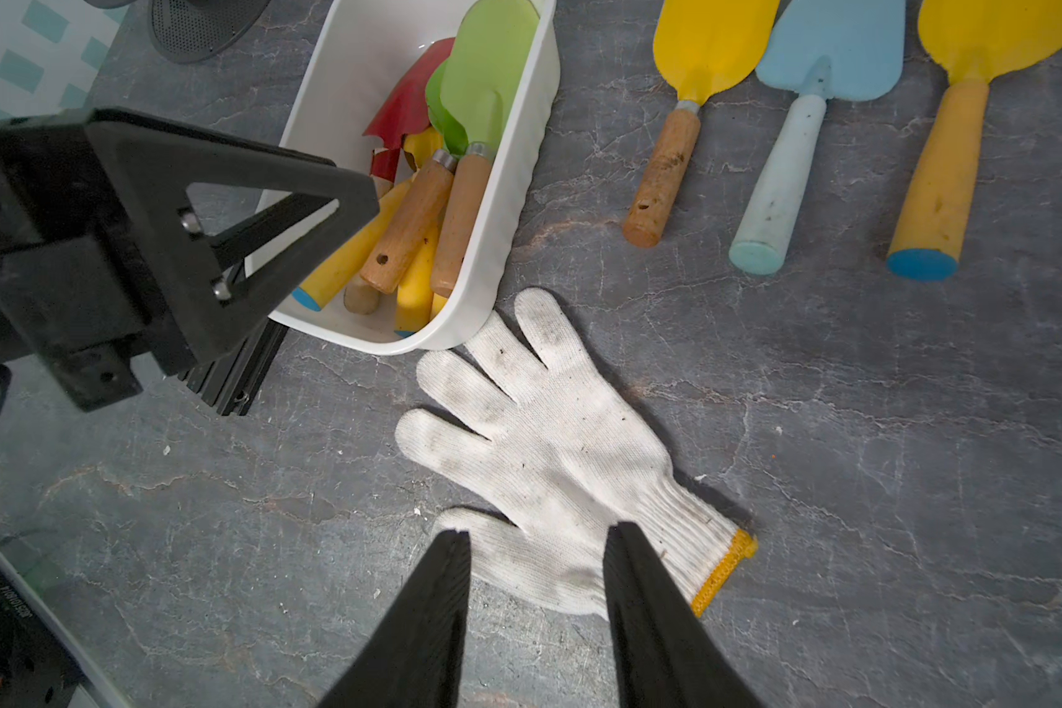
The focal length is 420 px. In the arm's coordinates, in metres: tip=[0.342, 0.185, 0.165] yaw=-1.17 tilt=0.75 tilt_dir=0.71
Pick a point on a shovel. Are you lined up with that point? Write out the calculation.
Shovel: at (999, 17)
Going straight down, the gripper lands at: (610, 487)
Offset right in the picture ≈ 0.213 m
Offset up in the picture ≈ 0.228 m
Picture right, in the arm's axes = (cos(yaw), sin(yaw)) = (cos(-1.17), sin(-1.17)) = (0.390, -0.921)
Picture up, in the arm's axes = (-sin(yaw), cos(yaw)) = (0.921, 0.390)
Move = offset right × picture right + offset up × picture up = 0.213 × (0.390, -0.921) + 0.228 × (0.921, 0.390) = (0.293, -0.107) m
Target = tip + move = (0.342, 0.185) + (0.293, -0.107) = (0.635, 0.078) m
Distance to move = √(0.293² + (-0.107)²) = 0.312 m
Lined up (within 0.02 m)? 0.312 ≥ 0.02, so no
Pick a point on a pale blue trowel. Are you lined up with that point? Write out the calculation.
Pale blue trowel: at (837, 39)
Going straight down, the gripper lands at: (610, 487)
Offset right in the picture ≈ 0.140 m
Offset up in the picture ≈ 0.235 m
Picture right, in the arm's axes = (cos(yaw), sin(yaw)) = (cos(-1.17), sin(-1.17)) = (0.390, -0.921)
Picture up, in the arm's axes = (-sin(yaw), cos(yaw)) = (0.921, 0.390)
Move = offset right × picture right + offset up × picture up = 0.140 × (0.390, -0.921) + 0.235 × (0.921, 0.390) = (0.271, -0.037) m
Target = tip + move = (0.342, 0.185) + (0.271, -0.037) = (0.613, 0.148) m
Distance to move = √(0.271² + (-0.037)²) = 0.274 m
Lined up (within 0.02 m)? 0.274 ≥ 0.02, so no
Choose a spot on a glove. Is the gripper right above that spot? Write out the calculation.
Glove: at (560, 455)
Going straight down, the gripper lands at: (610, 487)
Offset right in the picture ≈ -0.028 m
Offset up in the picture ≈ 0.015 m
Picture right, in the arm's axes = (cos(yaw), sin(yaw)) = (cos(-1.17), sin(-1.17)) = (0.390, -0.921)
Picture up, in the arm's axes = (-sin(yaw), cos(yaw)) = (0.921, 0.390)
Move = offset right × picture right + offset up × picture up = -0.028 × (0.390, -0.921) + 0.015 × (0.921, 0.390) = (0.003, 0.032) m
Target = tip + move = (0.342, 0.185) + (0.003, 0.032) = (0.345, 0.217) m
Distance to move = √(0.003² + 0.032²) = 0.032 m
Lined up (within 0.02 m)? 0.032 ≥ 0.02, so no
